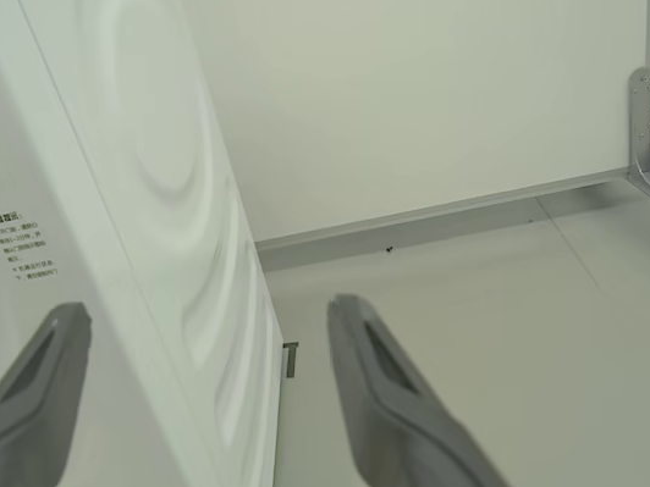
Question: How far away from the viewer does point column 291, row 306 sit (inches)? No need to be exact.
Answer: 40 inches

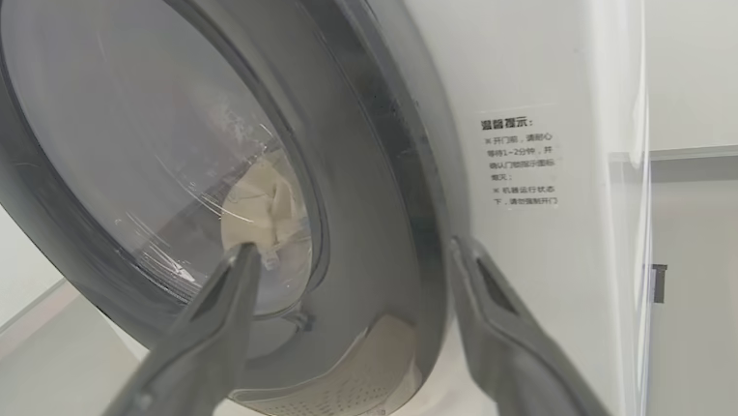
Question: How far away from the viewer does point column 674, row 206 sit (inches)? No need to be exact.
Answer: 32 inches

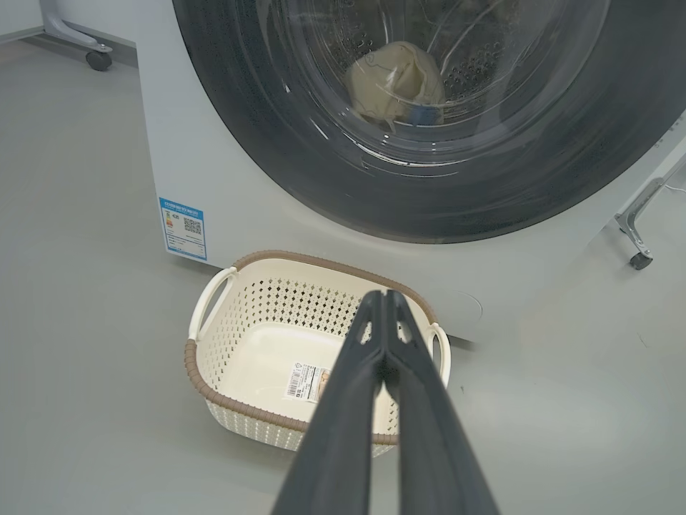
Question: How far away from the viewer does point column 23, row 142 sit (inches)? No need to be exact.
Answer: 31 inches

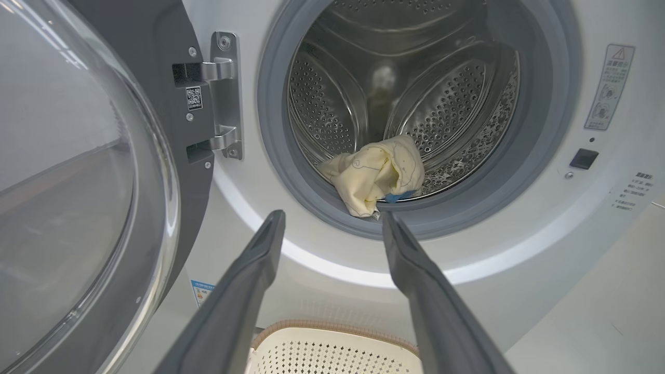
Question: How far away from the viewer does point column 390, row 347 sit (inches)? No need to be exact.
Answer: 16 inches

